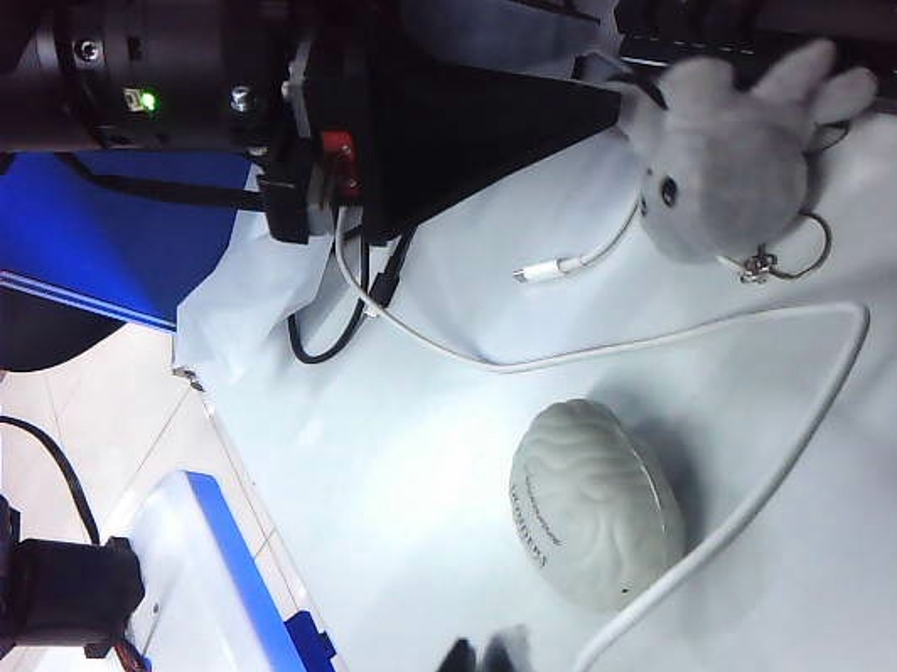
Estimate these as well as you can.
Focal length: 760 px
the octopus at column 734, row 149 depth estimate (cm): 24
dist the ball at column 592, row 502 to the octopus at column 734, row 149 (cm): 12
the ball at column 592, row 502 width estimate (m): 0.07
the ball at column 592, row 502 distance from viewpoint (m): 0.24
